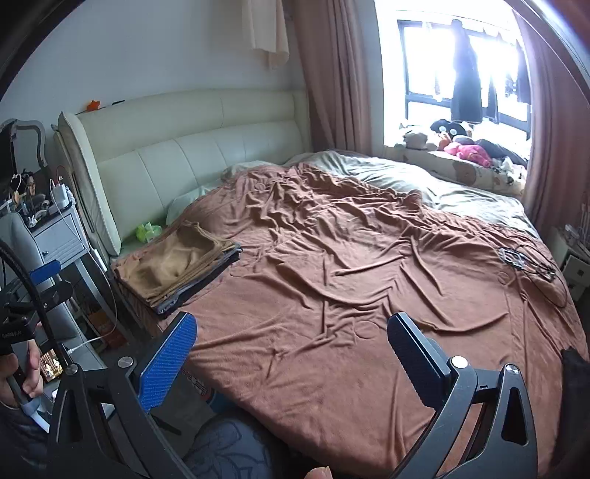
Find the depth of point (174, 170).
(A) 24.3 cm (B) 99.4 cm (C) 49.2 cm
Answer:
(B)
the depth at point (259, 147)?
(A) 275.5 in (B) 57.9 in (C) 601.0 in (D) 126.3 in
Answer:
(B)
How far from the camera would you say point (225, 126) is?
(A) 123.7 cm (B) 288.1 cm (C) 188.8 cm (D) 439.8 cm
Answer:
(A)
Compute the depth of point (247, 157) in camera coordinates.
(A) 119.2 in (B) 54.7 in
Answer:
(B)
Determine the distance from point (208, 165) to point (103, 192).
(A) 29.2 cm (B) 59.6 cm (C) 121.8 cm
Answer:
(B)
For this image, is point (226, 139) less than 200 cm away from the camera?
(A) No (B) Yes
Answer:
(B)
